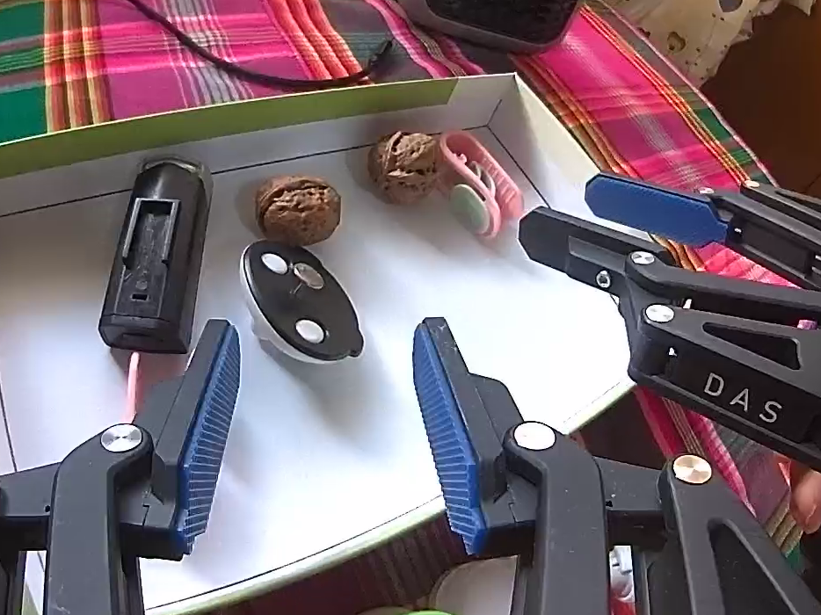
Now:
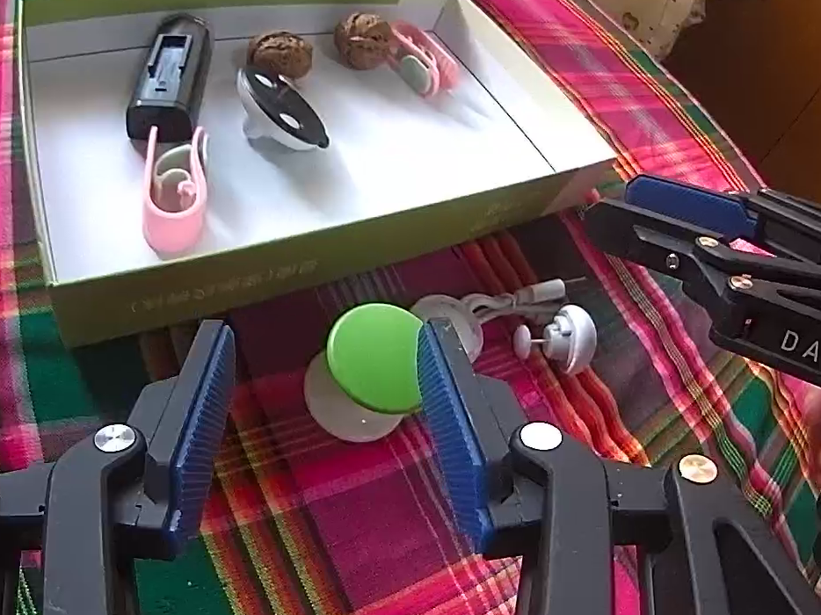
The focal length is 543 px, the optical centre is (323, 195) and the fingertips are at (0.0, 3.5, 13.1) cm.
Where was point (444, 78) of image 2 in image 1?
[504, 211]
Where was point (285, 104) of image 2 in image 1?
[303, 301]
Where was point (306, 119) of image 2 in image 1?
[331, 317]
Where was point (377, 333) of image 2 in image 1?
out of view
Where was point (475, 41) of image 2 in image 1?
[540, 149]
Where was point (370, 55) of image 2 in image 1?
[414, 193]
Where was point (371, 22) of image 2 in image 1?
[415, 150]
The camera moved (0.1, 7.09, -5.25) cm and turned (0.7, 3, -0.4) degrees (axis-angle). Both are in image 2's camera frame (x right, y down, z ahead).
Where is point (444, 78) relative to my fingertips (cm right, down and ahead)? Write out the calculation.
Match in image 1: (504, 211)
Lens distortion: small
Corrected for the turn = (504, 211) rotated by (-0.7, -3, 0.4) degrees = (473, 218)
Parallax in y = 218 - 78 = 140 px
Pixels from centre = 218 - 195 = 23 px
Depth = (focal length * move down - pixels from centre * move ahead) / parallax = (543 * 7.09 - 23 * (-5.25)) / 140 = (3849.87 - (-120.75)) / 140 = 3970.62 / 140 = 28.4 cm
Right of the camera ≈ 6.6 cm
Down from the camera ≈ -6.4 cm
Offset = (right, down, depth) - fingertips = (6.6, -6.4, 28.4) - (0.0, 3.5, 13.1) = (6.6, -9.9, 15.3) cm
Would the fingertips close on that exact spot? no
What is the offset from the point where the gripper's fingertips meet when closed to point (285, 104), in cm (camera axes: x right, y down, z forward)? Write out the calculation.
Match in image 1: (303, 301)
Lens distortion: small
Corrected for the turn = (303, 301) rotated by (-0.7, -3, 0.4) degrees = (274, 308)
Parallax in y = 308 - 104 = 204 px
Pixels from centre = 308 - 195 = 113 px
Depth = (focal length * move down - pixels from centre * move ahead) / parallax = (543 * 7.09 - 113 * (-5.25)) / 204 = (3849.87 - (-593.25)) / 204 = 4443.12 / 204 = 21.8 cm
Right of the camera = (x - centre x) * depth / focal length = (285 - 323) * 21.8 / 543 = -1.5 cm
Down from the camera = (y - centre y) * depth / focal length = (104 - 195) * 21.8 / 543 = -3.7 cm
Offset = (right, down, depth) - fingertips = (-1.5, -3.7, 21.8) - (0.0, 3.5, 13.1) = (-1.5, -7.2, 8.7) cm
Would the fingertips close on that exact spot? no
